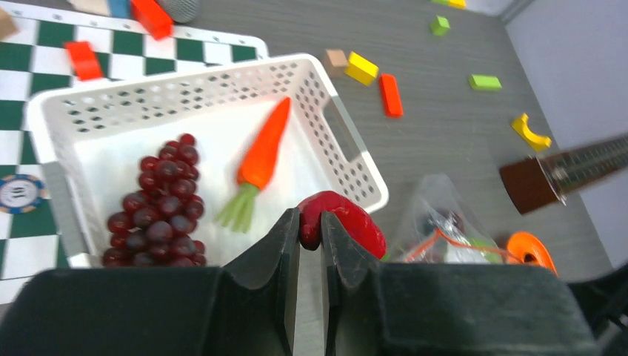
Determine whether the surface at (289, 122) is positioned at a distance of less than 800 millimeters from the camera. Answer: yes
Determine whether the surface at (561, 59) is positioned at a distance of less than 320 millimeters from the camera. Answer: no
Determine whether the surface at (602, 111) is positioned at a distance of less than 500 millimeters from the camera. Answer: no
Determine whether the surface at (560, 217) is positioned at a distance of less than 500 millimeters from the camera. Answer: no
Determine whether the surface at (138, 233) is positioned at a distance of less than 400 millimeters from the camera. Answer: yes
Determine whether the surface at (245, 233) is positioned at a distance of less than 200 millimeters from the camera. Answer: no
